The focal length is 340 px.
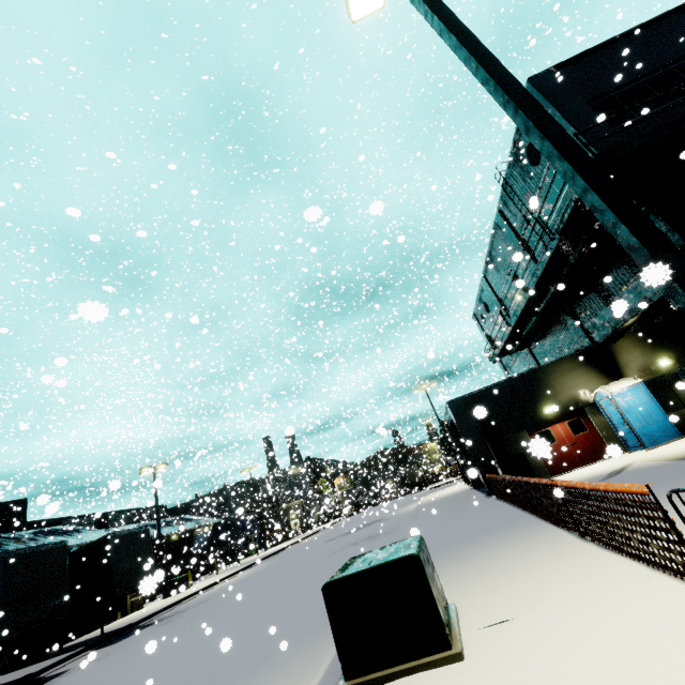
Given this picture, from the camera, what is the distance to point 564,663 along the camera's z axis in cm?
308

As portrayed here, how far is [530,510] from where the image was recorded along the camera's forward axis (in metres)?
9.73

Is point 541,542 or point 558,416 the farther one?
point 558,416

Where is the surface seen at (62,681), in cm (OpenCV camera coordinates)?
(-945, 1144, 1156)

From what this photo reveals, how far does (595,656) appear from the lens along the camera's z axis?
302cm

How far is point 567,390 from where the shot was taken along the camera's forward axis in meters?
17.5

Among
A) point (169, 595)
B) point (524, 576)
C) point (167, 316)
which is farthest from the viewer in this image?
point (169, 595)

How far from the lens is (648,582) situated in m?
3.92

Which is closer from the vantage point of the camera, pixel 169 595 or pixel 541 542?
pixel 541 542

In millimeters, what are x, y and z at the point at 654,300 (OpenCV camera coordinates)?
(10277, -1393, 11281)

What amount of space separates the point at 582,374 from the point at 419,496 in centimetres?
3410

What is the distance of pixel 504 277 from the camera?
83.5 ft

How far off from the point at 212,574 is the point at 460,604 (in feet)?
138

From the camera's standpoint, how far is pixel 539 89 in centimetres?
1419

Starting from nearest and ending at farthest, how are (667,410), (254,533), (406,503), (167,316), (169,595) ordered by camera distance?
(167,316) → (667,410) → (169,595) → (406,503) → (254,533)

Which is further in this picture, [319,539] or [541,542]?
[319,539]

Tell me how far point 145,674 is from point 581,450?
18.6 meters

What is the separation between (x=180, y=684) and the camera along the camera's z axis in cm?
708

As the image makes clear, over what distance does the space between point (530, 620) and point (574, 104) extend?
17276mm

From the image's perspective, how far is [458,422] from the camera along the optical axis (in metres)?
18.1

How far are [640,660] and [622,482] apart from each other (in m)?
9.62

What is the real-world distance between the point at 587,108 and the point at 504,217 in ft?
27.2

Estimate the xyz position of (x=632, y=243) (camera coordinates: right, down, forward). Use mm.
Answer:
(2265, -775, 2680)
